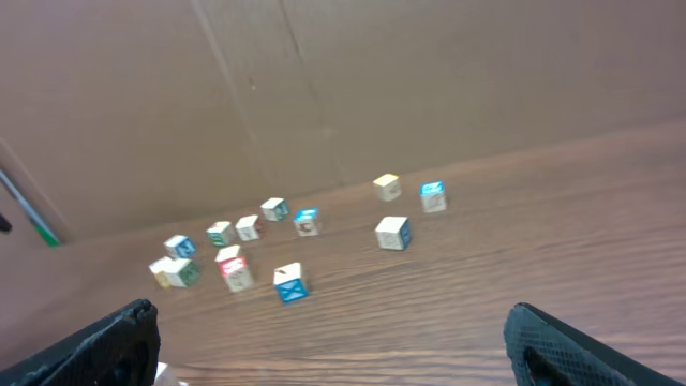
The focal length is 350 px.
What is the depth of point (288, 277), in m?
0.402
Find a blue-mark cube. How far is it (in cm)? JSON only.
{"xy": [289, 275], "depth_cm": 40.6}
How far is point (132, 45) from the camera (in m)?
0.617
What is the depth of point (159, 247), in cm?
67.9
